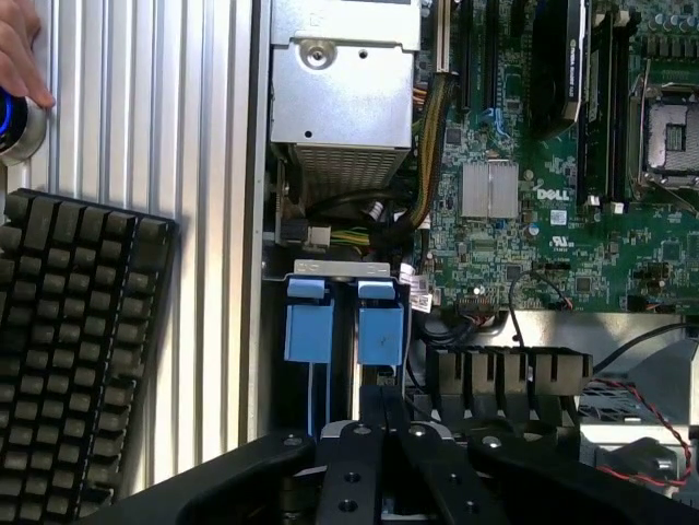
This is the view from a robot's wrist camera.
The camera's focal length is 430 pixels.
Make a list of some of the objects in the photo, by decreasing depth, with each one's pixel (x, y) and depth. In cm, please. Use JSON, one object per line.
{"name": "green motherboard", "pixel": [643, 257], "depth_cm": 34.9}
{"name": "silver heatsink", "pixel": [488, 189], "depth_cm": 33.5}
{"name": "black keyboard", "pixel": [83, 286], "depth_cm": 31.6}
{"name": "black graphics card", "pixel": [556, 100], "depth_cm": 28.7}

